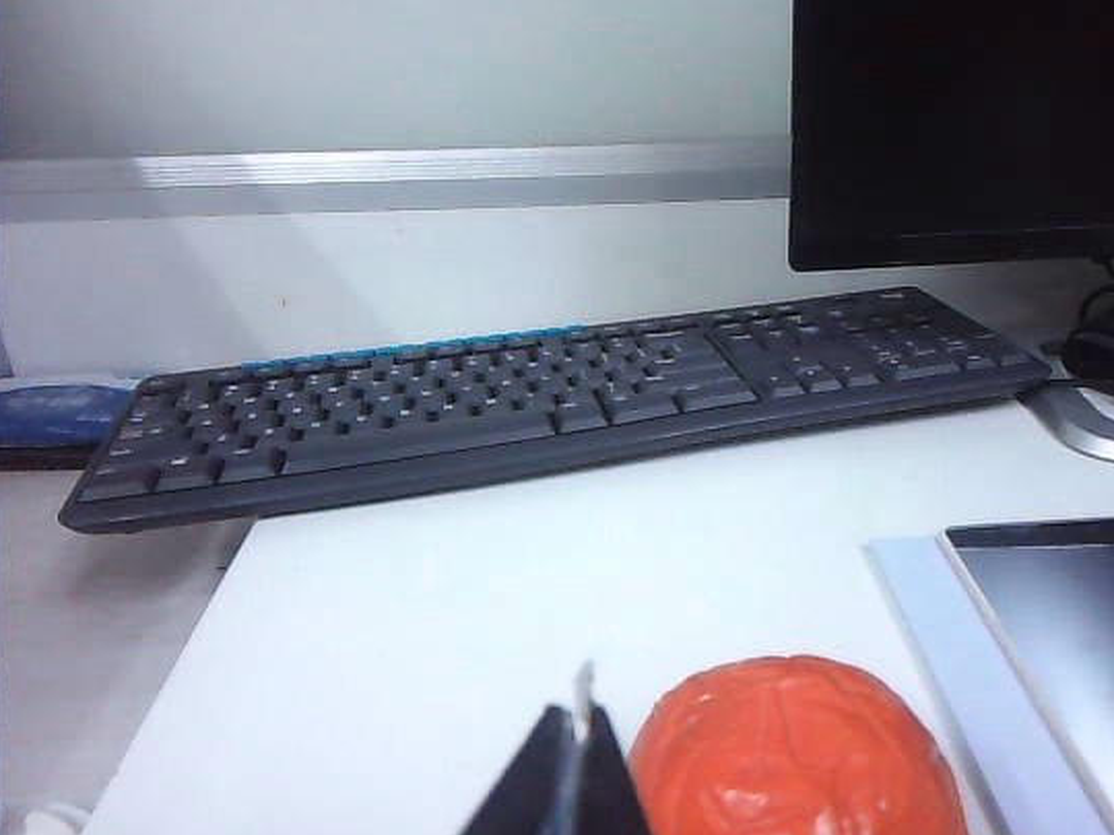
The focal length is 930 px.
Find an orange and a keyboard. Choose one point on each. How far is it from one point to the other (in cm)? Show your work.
Orange: at (803, 763), depth ≈ 18.4 cm
Keyboard: at (553, 392), depth ≈ 44.0 cm
Gap across the image ≈ 10.4 cm
Depth gap = 44.0 − 18.4 = 25.6 cm
Total distance = √(gap across the image² + depth gap²) = √(10.4² + 25.6²) = 27.6 cm
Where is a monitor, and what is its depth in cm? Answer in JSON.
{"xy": [1051, 62], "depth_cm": 39.1}
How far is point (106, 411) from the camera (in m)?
0.493
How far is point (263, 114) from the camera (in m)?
0.569
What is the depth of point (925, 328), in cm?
50.4
